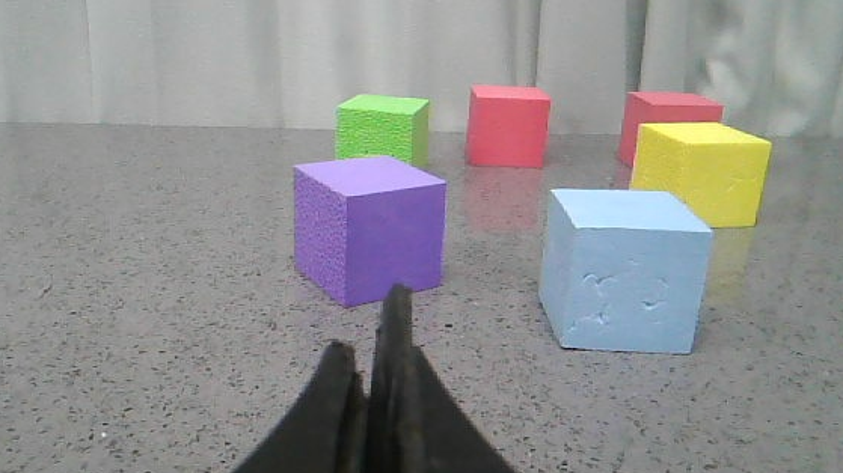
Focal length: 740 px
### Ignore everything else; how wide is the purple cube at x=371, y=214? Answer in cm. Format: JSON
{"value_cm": 8.2}

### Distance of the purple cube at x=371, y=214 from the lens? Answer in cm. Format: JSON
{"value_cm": 36.0}

